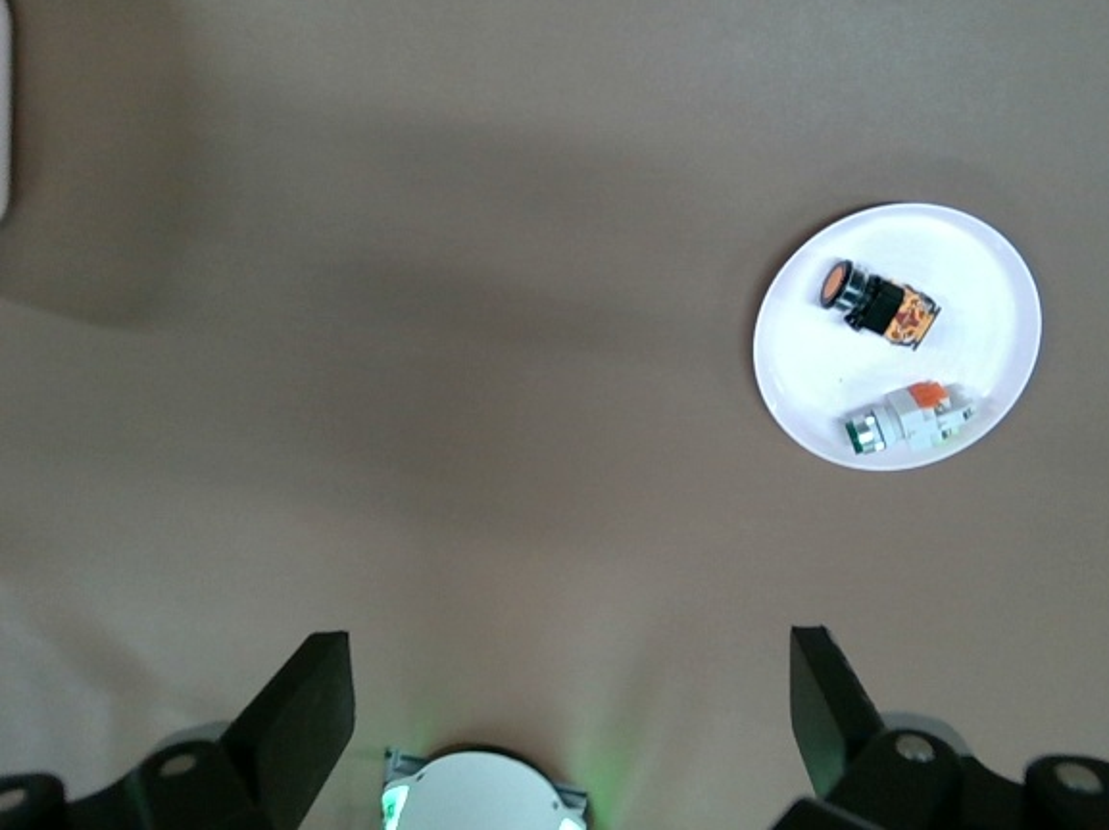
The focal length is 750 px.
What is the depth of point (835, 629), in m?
0.591
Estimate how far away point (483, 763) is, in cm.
65.0
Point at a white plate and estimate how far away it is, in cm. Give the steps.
Location: (821, 369)
Edges: (795, 439), (999, 235)
Apparent size = sqrt((999 - 795)**2 + (439 - 235)**2) = 288 px
True size ~ 18.4 cm
Depth = focal length * true size / apparent size = 750 * 18.4 / 288 = 47.9 cm
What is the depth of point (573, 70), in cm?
45.7
